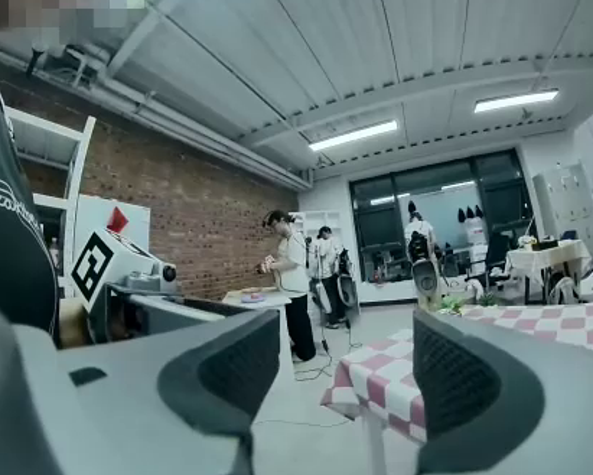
Query: Measure the straight-line distance from pixel (218, 109) to pixel (393, 194). Measure in feet.
Result: 11.2 feet.
Query: At what distance from the camera does pixel (387, 289) appear, in feet?
Result: 12.7 feet.
Query: Is the separation between pixel (393, 194) and the camera under 7 feet?
Result: No.
Query: What is the depth value of pixel (218, 109), in feet?
Result: 7.7 feet.
Query: Could you tell me how far apart pixel (410, 302) and pixel (173, 130) really are, in feet?
Result: 14.5 feet.
